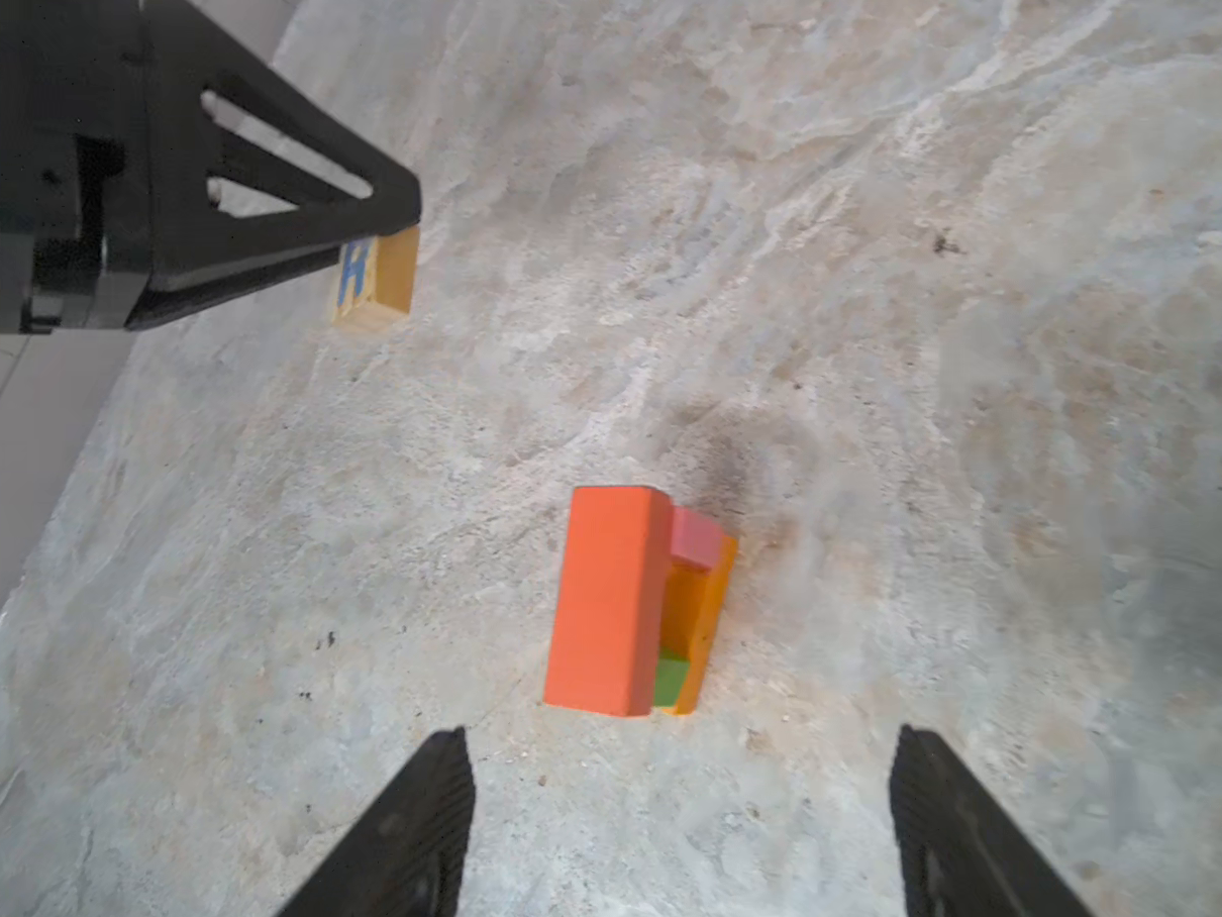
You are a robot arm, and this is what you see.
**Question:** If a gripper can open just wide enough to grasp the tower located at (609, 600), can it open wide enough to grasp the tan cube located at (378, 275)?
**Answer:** Yes

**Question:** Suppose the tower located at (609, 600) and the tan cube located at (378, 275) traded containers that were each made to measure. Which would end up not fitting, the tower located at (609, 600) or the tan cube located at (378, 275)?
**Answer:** The tower

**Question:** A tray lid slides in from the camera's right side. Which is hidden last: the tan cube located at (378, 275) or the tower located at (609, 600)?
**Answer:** The tan cube

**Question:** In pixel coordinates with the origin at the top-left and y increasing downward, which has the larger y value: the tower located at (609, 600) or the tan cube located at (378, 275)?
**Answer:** The tower

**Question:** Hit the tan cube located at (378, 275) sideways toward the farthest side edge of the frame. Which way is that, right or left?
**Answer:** Right

